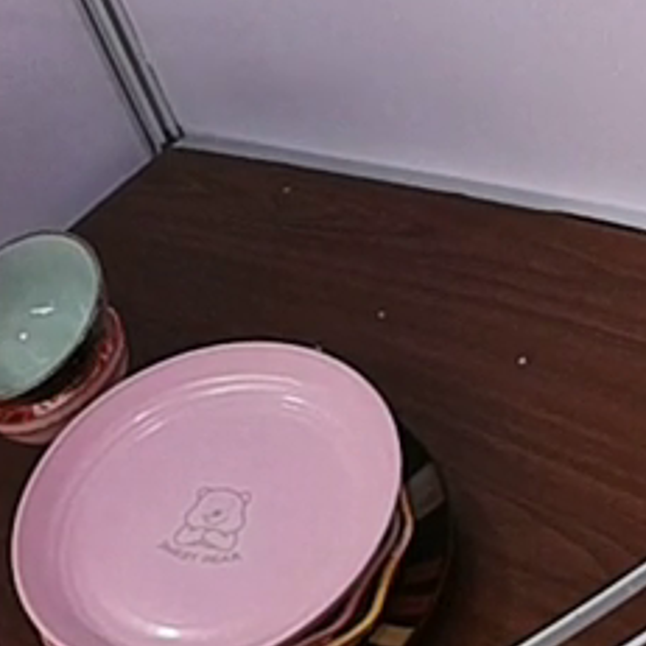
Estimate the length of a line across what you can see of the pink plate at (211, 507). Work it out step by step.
Actual size ~ 19.7 cm
Edge pixels: (22, 603), (390, 419)
Apparent size = sqrt((390 - 22)**2 + (603 - 419)**2) = 411 px
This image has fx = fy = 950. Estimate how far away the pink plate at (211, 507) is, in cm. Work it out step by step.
Distance = focal length * actual size / apparent size = 950 * 19.7 / 411 = 45.5 cm
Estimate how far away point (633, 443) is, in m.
0.489
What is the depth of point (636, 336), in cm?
54.3
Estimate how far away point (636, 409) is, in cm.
50.4
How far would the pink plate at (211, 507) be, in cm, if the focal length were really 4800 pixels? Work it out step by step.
Distance = focal length * actual size / apparent size = 4800 * 19.7 / 411 = 230.1 cm
